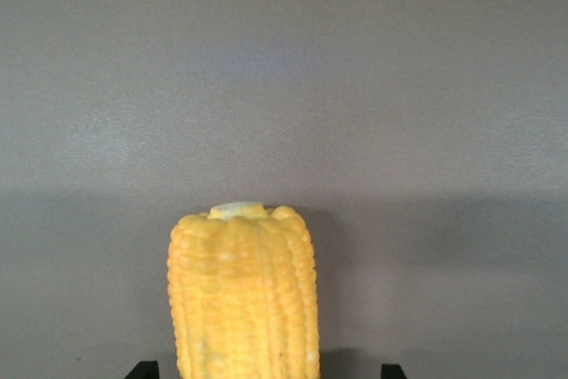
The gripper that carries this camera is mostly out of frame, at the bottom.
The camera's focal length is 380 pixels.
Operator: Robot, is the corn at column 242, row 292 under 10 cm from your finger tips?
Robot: yes
